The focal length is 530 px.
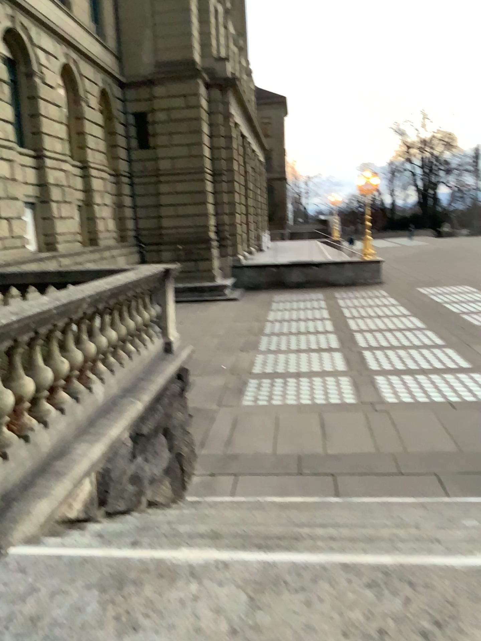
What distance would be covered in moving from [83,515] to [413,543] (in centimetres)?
222

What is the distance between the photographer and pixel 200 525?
3.81 metres

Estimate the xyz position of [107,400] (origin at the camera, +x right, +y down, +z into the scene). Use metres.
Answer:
(-1.15, 0.76, 4.66)

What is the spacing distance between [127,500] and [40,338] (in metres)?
1.73

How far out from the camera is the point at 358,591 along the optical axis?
222 centimetres

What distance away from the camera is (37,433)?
11.7 ft

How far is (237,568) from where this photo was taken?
240cm

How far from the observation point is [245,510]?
4.26 metres

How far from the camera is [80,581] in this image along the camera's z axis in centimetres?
238

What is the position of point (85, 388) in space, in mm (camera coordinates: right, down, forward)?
(-1277, 618, 4402)

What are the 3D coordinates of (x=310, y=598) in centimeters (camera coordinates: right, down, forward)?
(29, 117, 218)

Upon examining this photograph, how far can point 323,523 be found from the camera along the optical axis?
388cm

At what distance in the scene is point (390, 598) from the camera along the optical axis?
217 centimetres

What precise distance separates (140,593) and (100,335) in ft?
9.22

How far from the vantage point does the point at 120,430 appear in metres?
4.43
